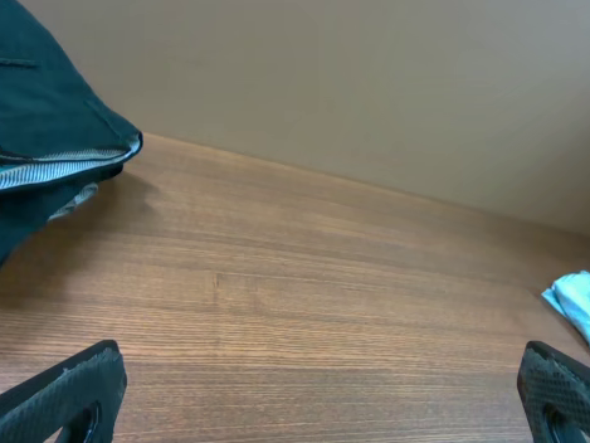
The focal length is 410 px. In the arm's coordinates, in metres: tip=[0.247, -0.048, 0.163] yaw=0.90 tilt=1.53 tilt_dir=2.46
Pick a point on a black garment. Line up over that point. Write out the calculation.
Black garment: at (10, 97)
Going straight down, the gripper lands: below the image
Error right in the image ≈ -0.221 m
Error up in the image ≈ 0.235 m
Image right, in the arm's axes = (cos(yaw), sin(yaw)) = (cos(0.90), sin(0.90)) = (0.622, 0.783)
Image up, in the arm's axes = (-sin(yaw), cos(yaw)) = (-0.783, 0.622)
Move = error right * image right + error up * image up = -0.221 * (0.622, 0.783) + 0.235 * (-0.783, 0.622) = (-0.321, -0.027) m
New position = tip + move = (0.247, -0.048) + (-0.321, -0.027) = (-0.074, -0.075) m
Length of the move = sqrt((-0.321)^2 + (-0.027)^2) = 0.322 m
Already lined up (within 0.02 m)? 0.322 >= 0.02, so no
